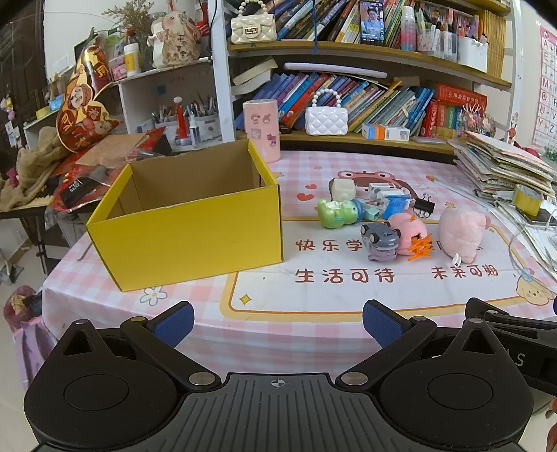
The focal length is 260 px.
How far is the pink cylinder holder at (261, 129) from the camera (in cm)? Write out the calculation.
Actual size ≈ 8.3 cm
Edge pixels: (246, 133), (279, 130)
Size in the image = sqrt((279 - 246)^2 + (133 - 130)^2) = 33 px
Depth = focal length * actual size / size in the image = 260 * 8.3 / 33 = 65.4 cm
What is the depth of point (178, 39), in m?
0.540
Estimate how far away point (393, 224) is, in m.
0.372
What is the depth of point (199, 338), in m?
0.293
